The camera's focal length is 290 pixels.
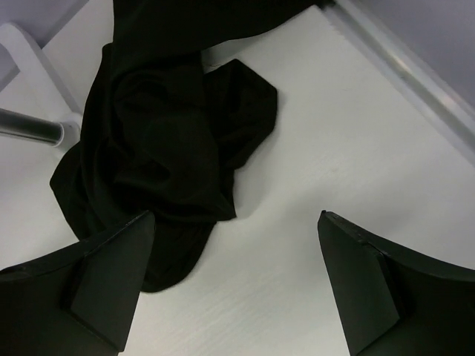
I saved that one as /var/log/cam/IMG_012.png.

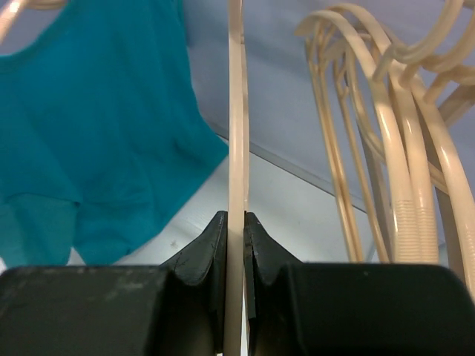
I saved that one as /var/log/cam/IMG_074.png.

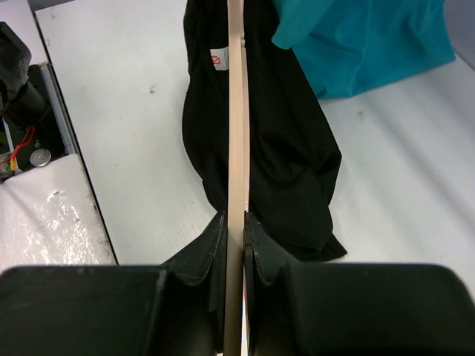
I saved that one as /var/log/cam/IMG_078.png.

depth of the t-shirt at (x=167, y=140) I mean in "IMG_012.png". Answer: 23.3 centimeters
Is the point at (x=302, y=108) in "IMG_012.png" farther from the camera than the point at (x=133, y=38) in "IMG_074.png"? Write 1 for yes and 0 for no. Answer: 0
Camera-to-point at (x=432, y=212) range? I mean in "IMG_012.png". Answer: 23.9 centimeters
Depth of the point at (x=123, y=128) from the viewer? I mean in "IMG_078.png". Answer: 46.8 centimeters
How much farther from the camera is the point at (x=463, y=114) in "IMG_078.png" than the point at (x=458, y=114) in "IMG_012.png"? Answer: 25.9 centimeters
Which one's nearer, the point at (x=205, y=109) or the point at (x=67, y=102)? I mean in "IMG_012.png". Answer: The point at (x=205, y=109)
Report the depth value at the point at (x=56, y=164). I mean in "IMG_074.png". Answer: 32.2 centimeters
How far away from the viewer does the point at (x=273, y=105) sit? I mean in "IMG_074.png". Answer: 55.4 centimeters
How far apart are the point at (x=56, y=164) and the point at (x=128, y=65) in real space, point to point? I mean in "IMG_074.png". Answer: 17.3 centimeters
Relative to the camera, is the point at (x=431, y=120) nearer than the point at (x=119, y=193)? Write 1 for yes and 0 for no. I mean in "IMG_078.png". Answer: 0
